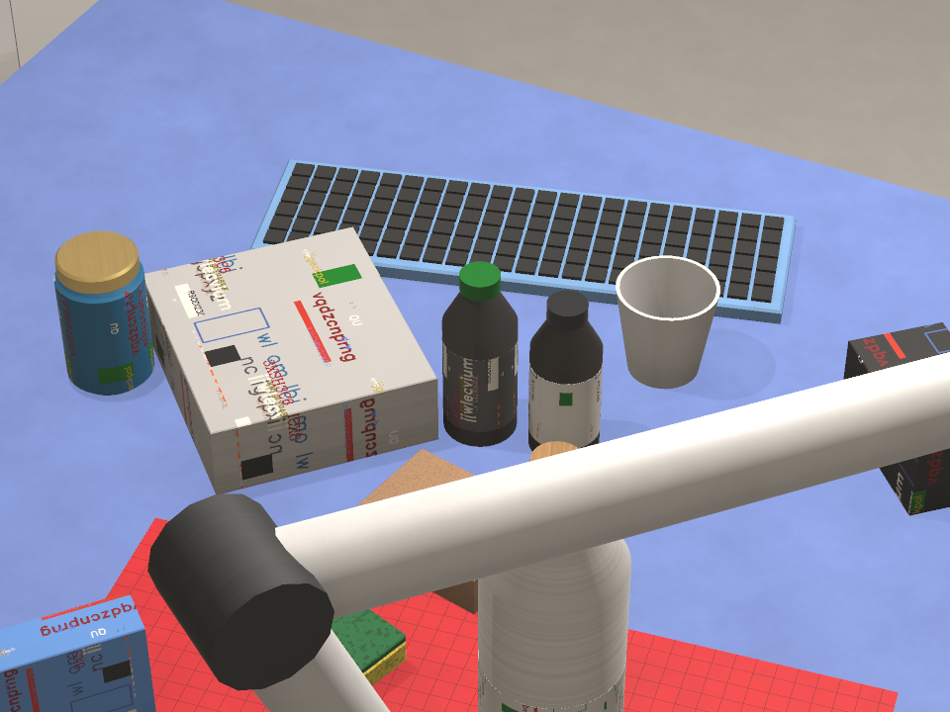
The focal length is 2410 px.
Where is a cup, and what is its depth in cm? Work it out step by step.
Pixel: (666, 317)
Endpoints: (642, 383), (676, 256)
Span in pixels = sqrt((676 - 642)^2 + (383 - 256)^2) = 131 px
Real span: about 10.1 cm
Depth = focal length * real span / span in pixels = 2410 * 10.1 / 131 = 185.8 cm
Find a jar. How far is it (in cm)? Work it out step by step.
Pixel: (104, 312)
Endpoints: (94, 231), (112, 395)
Span in pixels = sqrt((112 - 94)^2 + (395 - 231)^2) = 165 px
Real span: about 12.7 cm
Depth = focal length * real span / span in pixels = 2410 * 12.7 / 165 = 185.5 cm
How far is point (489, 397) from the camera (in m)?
1.769
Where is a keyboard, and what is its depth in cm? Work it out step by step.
Pixel: (530, 233)
Endpoints: (267, 208), (788, 270)
Span in pixels = sqrt((788 - 267)^2 + (270 - 208)^2) = 525 px
Real span: about 43.3 cm
Depth = focal length * real span / span in pixels = 2410 * 43.3 / 525 = 198.8 cm
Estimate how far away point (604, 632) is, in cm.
136.9
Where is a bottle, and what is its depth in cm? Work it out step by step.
Pixel: (480, 360)
Endpoints: (442, 354), (517, 354)
Span in pixels = 517 - 442 = 75 px
Real span: about 5.4 cm
Depth = focal length * real span / span in pixels = 2410 * 5.4 / 75 = 173.5 cm
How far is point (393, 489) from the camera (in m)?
1.714
